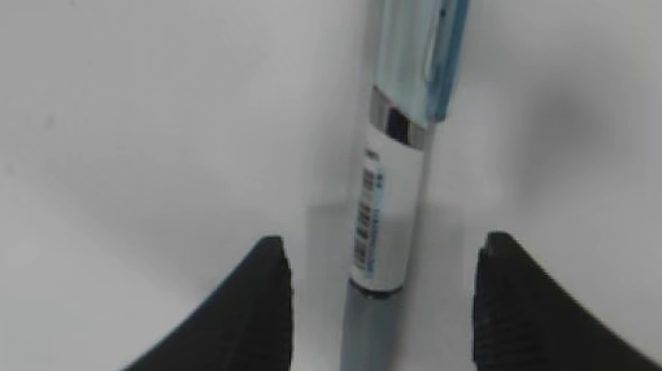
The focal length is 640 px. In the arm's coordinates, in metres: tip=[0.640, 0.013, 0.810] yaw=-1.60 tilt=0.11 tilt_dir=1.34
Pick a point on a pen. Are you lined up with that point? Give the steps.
Pen: pixel (403, 131)
Where the gripper would land: (382, 235)
Offset right in the picture ≈ 0.003 m
Offset up in the picture ≈ 0.022 m
Picture right, in the arm's axes = (cos(yaw), sin(yaw)) = (cos(-1.60), sin(-1.60)) = (-0.029, -1.000)
Picture up, in the arm's axes = (-sin(yaw), cos(yaw)) = (1.000, -0.029)
Move = offset right · picture right + offset up · picture up = 0.003 · (-0.029, -1.000) + 0.022 · (1.000, -0.029) = (0.022, -0.004) m
New position = tip + move = (0.640, 0.013) + (0.022, -0.004) = (0.662, 0.009) m
Length of the move = √(0.022² + (-0.004)²) = 0.022 m
Lined up (within 0.02 m)? 0.022 ≥ 0.02, so no
